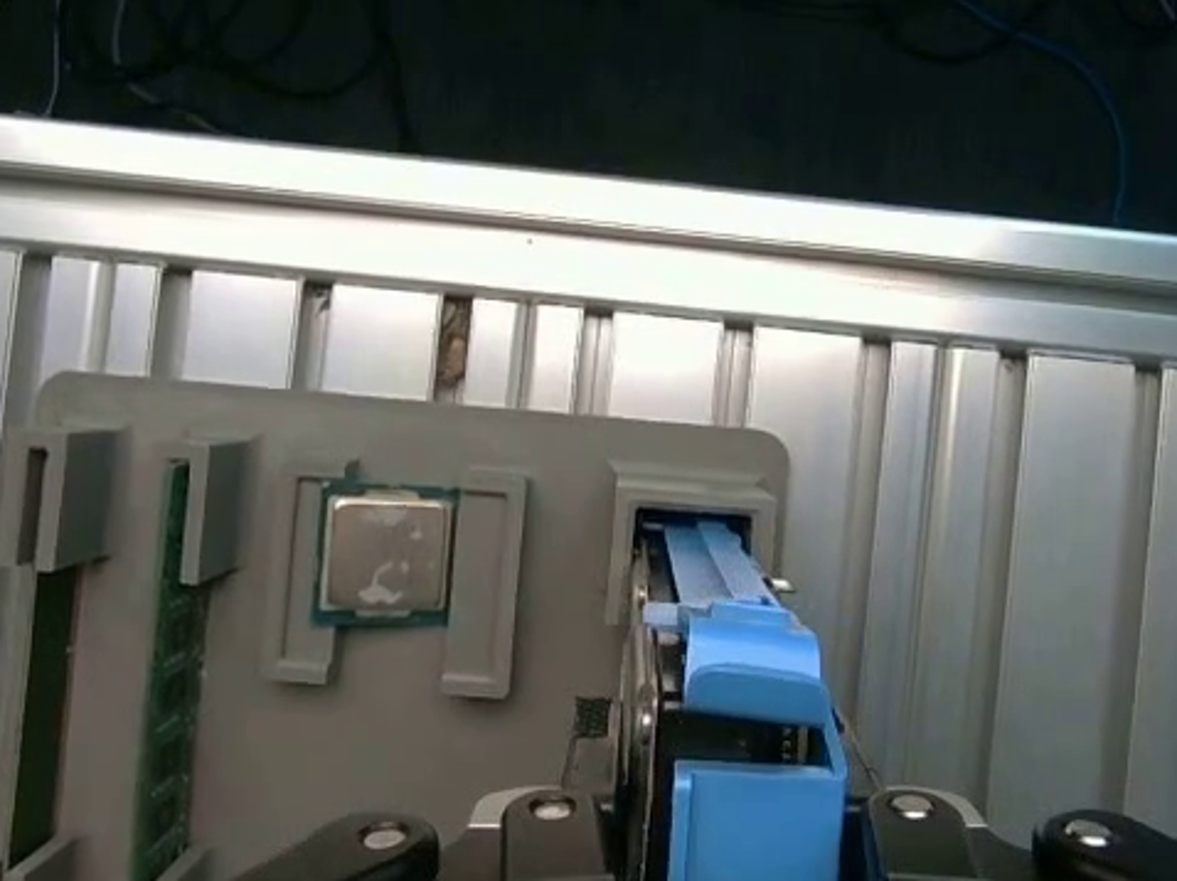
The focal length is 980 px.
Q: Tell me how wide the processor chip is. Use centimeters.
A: The real-world width of the processor chip is close to 3.3 centimetres.
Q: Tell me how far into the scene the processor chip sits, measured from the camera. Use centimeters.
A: The camera is separated from the processor chip by 25.3 centimetres.
